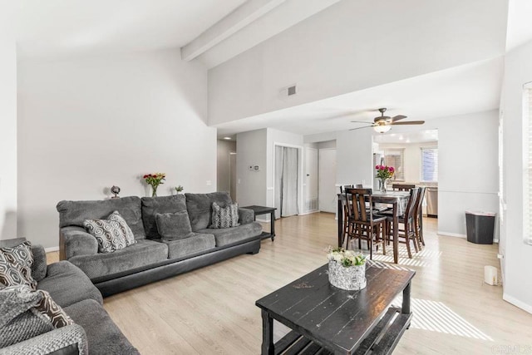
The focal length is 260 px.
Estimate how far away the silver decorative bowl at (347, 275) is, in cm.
181.1
